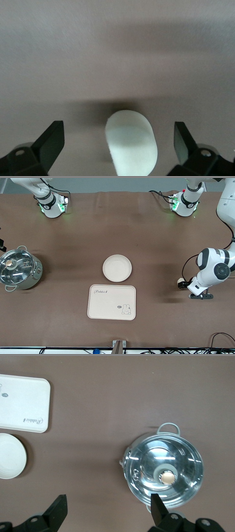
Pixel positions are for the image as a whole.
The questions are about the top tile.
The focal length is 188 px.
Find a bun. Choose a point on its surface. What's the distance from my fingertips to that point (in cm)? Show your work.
Where the fingertips would meet: at (118, 132), depth ≈ 16.4 cm
Bun: at (131, 142), depth ≈ 16.8 cm
Forward = object depth - fingertip depth = 16.8 - 16.4 = 0.4 cm
Right of the fingertips ≈ 1.1 cm
Down from the fingertips ≈ 1.0 cm
Total distance = √(forward² + right² + down²) = √(0.4² + 1.1² + 1.0²) = 1.5 cm
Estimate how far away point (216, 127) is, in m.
0.205
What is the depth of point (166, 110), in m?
0.199
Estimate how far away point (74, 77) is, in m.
0.190
